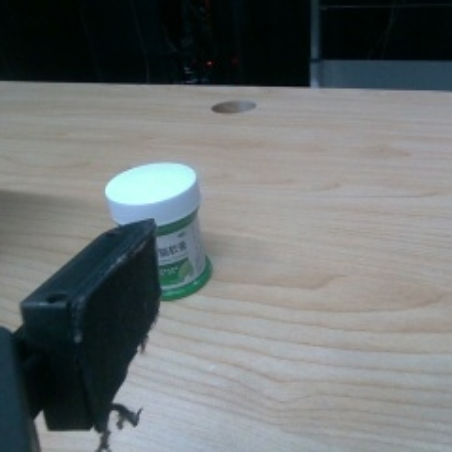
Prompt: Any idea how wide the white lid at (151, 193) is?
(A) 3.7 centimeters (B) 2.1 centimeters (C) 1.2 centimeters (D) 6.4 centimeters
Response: (A)

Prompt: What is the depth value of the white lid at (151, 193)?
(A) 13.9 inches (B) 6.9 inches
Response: (B)

